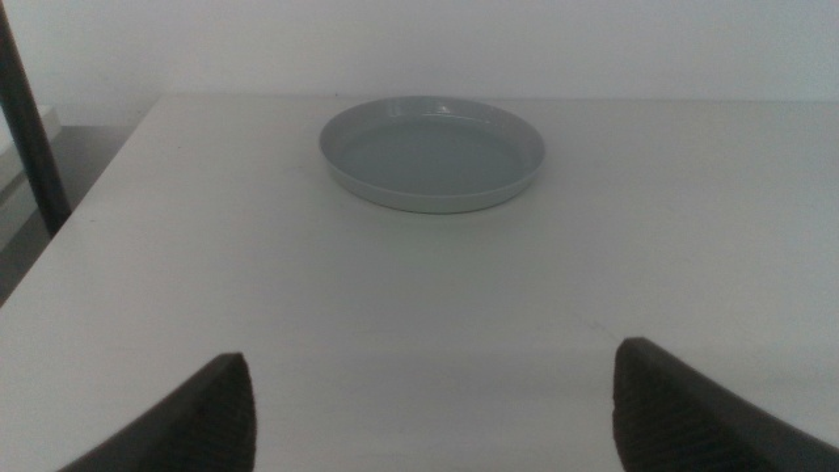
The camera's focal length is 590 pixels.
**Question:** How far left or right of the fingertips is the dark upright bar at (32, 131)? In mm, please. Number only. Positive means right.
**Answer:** -254

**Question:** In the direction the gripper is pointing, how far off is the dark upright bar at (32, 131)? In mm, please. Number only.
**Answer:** 285

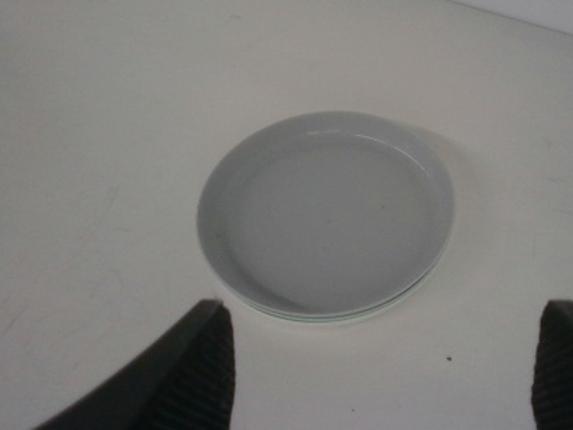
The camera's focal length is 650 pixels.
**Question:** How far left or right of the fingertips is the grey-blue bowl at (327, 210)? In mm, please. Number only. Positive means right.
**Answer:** -27

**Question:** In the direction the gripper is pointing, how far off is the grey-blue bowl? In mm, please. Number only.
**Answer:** 361

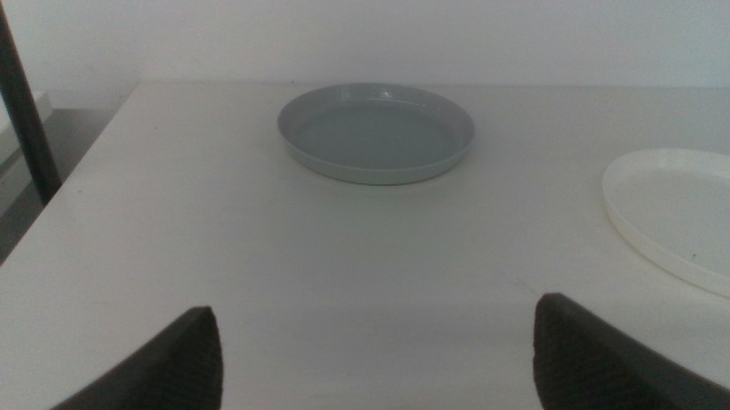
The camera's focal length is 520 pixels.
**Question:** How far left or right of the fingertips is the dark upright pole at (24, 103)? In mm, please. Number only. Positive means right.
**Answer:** -255

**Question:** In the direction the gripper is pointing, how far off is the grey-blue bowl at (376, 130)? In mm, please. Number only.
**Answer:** 420

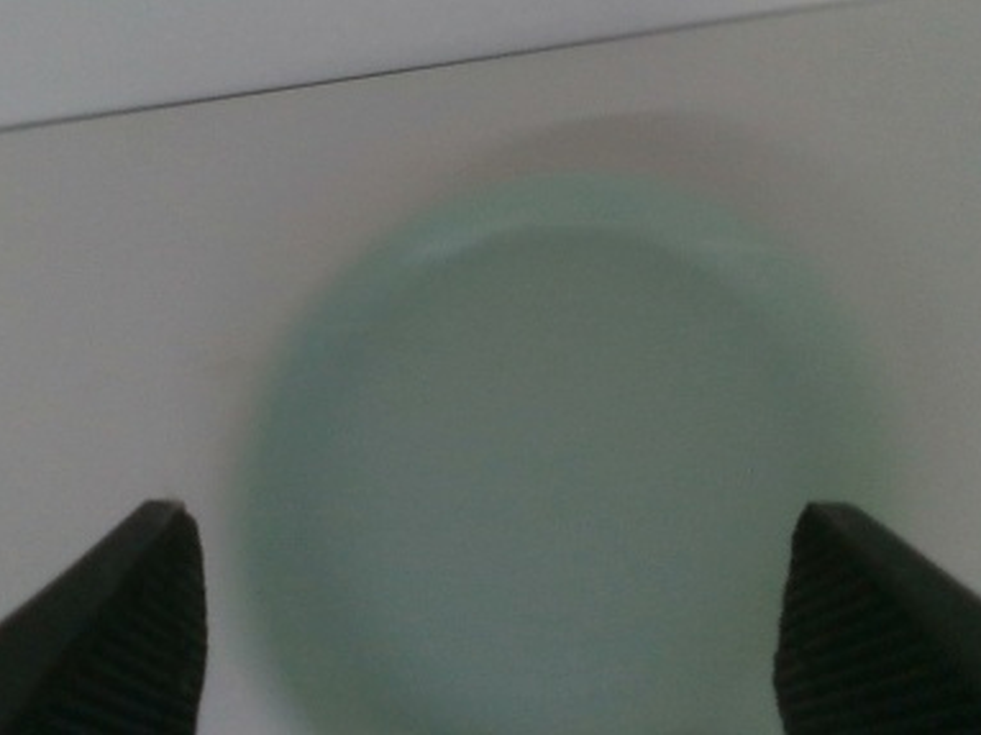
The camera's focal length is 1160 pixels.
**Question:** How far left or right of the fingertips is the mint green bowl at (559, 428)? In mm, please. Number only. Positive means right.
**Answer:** 32

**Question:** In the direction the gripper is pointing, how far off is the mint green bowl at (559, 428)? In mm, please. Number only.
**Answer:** 220

